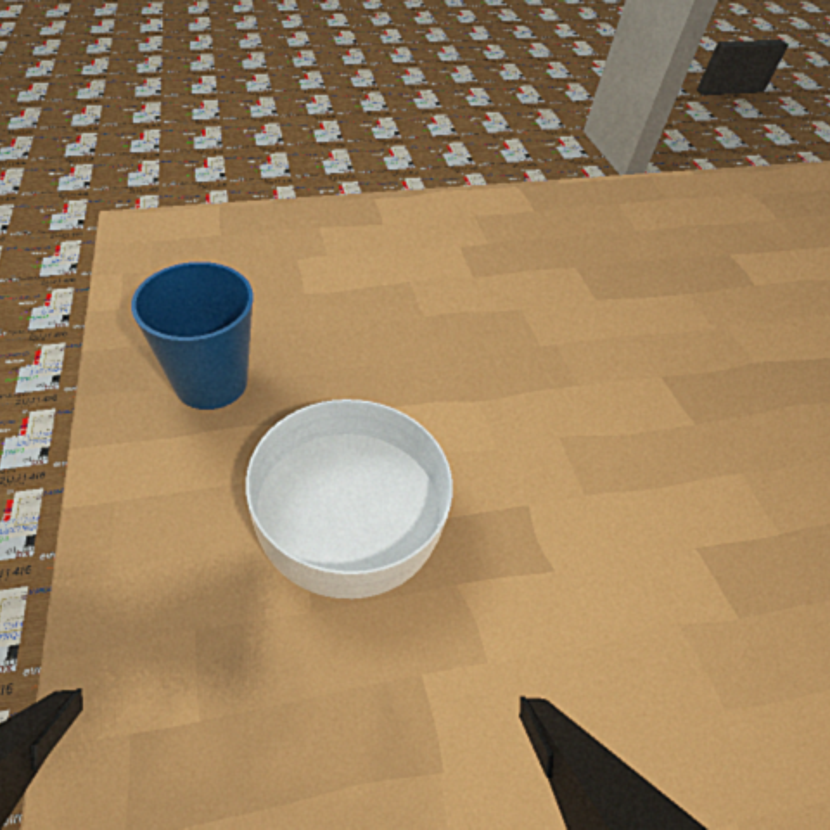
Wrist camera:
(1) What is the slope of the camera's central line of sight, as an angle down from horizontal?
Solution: 50°
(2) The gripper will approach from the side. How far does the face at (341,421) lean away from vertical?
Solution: 3°
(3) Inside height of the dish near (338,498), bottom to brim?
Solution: 3.5 cm
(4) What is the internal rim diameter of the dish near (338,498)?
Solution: 12.5 cm
